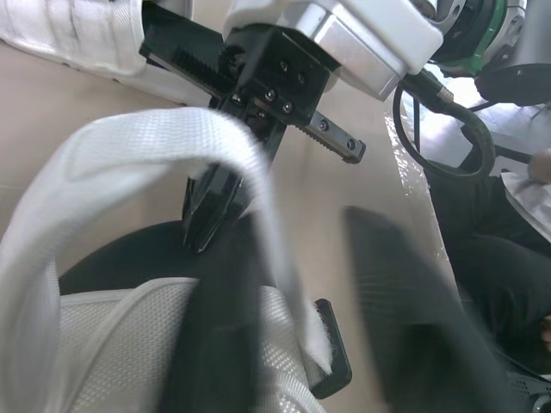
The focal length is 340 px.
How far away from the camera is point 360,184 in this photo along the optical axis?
269mm

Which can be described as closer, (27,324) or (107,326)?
(27,324)

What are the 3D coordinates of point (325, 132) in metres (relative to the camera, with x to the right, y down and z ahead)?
(0.024, -0.037, 0.168)

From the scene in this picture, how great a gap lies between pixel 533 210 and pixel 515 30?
75.3 centimetres

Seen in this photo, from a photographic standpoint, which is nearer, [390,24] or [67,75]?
[390,24]

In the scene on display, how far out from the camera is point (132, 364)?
83 mm

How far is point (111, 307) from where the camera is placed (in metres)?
0.093

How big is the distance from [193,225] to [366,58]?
0.095 m

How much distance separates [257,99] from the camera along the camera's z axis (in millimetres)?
149

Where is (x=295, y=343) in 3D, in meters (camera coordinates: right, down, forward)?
(0.005, 0.037, 0.092)

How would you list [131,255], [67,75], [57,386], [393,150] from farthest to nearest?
[393,150]
[67,75]
[131,255]
[57,386]

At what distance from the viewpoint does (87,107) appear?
0.721ft

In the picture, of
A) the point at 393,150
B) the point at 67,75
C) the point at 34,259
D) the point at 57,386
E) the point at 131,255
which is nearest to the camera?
the point at 34,259

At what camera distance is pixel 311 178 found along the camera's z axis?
0.252 metres

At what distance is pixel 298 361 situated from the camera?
3.58 inches

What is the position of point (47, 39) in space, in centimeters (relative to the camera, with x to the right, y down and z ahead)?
(-14.7, -10.6, 21.3)

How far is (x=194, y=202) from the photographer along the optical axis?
0.147 m

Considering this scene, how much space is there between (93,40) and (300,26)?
0.175m

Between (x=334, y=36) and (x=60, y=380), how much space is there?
118 millimetres

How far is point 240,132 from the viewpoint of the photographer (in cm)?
6.3

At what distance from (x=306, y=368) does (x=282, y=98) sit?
0.107 meters

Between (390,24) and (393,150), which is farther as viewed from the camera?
(393,150)

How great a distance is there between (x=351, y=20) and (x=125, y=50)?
0.176m
